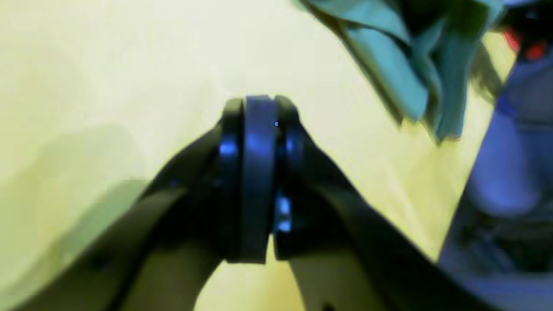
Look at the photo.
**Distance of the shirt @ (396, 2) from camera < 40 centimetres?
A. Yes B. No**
A. Yes

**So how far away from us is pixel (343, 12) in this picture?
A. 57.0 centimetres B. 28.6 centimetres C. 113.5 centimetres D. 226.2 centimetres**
B. 28.6 centimetres

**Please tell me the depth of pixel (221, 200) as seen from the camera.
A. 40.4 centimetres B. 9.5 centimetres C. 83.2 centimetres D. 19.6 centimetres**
B. 9.5 centimetres

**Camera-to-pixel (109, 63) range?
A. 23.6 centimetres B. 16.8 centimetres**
B. 16.8 centimetres

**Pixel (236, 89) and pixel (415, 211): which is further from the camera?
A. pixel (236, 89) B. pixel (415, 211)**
B. pixel (415, 211)

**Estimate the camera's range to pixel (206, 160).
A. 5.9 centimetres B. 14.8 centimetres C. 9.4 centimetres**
C. 9.4 centimetres

